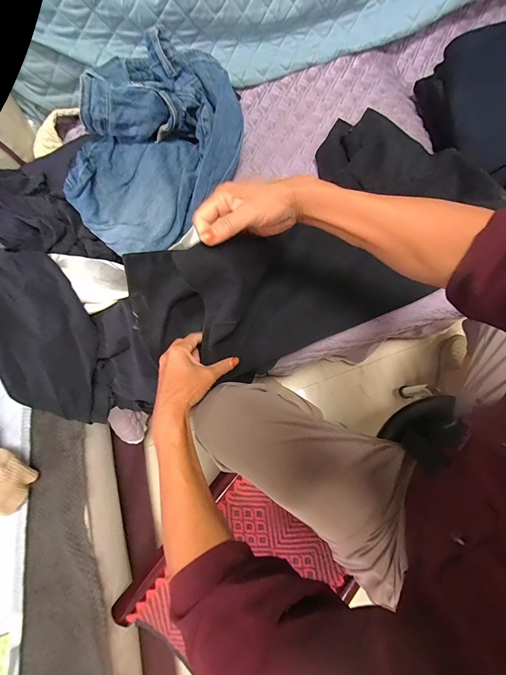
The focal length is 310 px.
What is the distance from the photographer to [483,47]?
556mm

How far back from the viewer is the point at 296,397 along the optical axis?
31.49 inches

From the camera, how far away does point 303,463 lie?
41.3 cm

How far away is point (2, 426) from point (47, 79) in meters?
0.610

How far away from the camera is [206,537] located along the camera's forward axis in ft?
1.006

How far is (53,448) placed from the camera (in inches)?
19.46

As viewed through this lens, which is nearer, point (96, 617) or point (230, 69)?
point (96, 617)

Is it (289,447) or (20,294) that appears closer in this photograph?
(289,447)

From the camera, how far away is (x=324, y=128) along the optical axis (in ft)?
2.088

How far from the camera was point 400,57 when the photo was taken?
27.31 inches

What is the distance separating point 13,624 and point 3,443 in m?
0.239

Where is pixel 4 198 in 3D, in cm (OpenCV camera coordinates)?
(-43.4, -24.2, 53.6)

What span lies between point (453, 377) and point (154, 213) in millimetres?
833

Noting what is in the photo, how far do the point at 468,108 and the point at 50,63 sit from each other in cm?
77.2

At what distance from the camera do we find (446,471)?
35.6 cm

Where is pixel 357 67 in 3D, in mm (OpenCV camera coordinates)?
(226, -584, 662)

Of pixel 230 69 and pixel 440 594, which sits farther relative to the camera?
pixel 230 69

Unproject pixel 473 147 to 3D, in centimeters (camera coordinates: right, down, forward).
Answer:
(43.1, -37.0, 59.8)

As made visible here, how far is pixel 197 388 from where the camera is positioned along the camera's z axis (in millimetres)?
392

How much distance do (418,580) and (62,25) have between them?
34.77 inches

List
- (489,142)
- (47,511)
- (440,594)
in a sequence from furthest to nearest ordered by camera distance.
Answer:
1. (489,142)
2. (47,511)
3. (440,594)

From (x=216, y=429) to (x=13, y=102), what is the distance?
0.716m

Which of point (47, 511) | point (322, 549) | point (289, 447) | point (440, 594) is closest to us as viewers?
point (440, 594)
